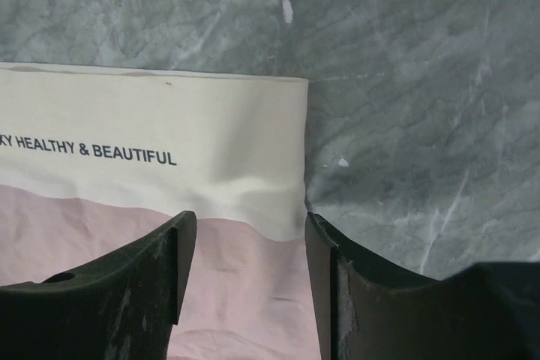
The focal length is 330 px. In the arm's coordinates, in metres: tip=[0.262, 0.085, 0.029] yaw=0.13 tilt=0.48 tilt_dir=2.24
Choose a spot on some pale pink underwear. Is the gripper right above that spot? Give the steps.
Pale pink underwear: at (17, 236)
Going straight down, the gripper lands at: (262, 197)
Gap right in the image: about -0.182 m
Gap up in the image: about -0.058 m
Image right, in the arm's axes = (cos(yaw), sin(yaw)) = (cos(0.13), sin(0.13)) = (0.992, 0.130)
Image up, in the arm's axes = (-sin(yaw), cos(yaw)) = (-0.130, 0.992)
Move = gap right * image right + gap up * image up = -0.182 * (0.992, 0.130) + (-0.058) * (-0.130, 0.992) = (-0.173, -0.081) m
Goal = tip + move = (0.262, 0.085) + (-0.173, -0.081) = (0.089, 0.004) m
Distance to move = sqrt((-0.173)^2 + (-0.081)^2) = 0.191 m
Lined up (within 0.02 m)? 0.191 >= 0.02, so no
